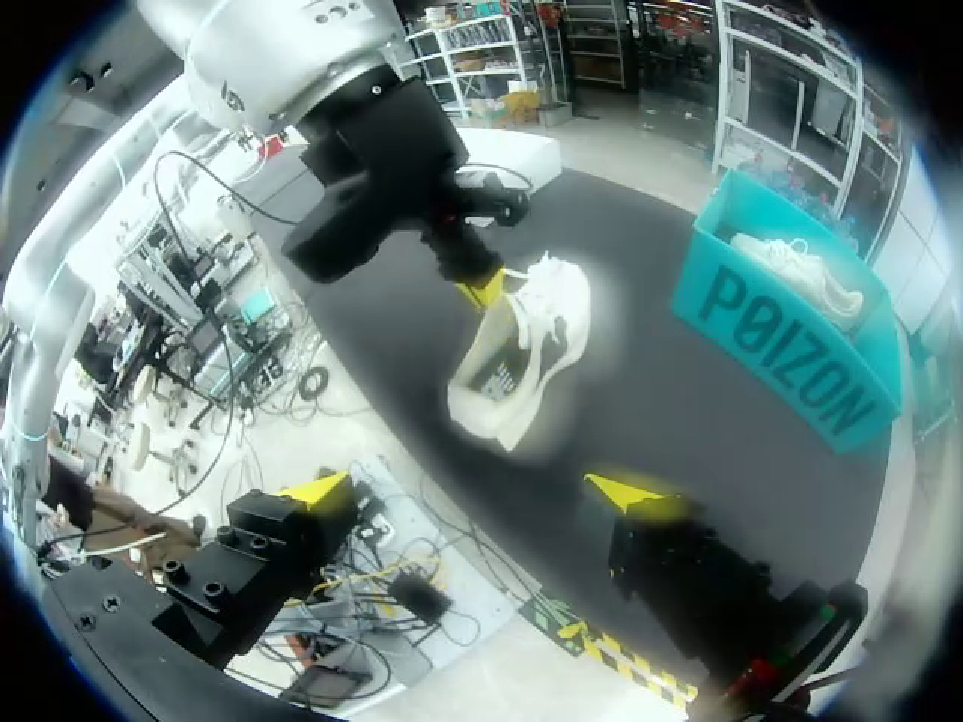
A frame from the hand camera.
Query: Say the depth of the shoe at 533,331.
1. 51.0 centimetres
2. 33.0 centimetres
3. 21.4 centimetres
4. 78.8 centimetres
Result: 2. 33.0 centimetres
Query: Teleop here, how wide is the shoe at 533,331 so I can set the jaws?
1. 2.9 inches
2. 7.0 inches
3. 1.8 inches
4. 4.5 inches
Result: 4. 4.5 inches
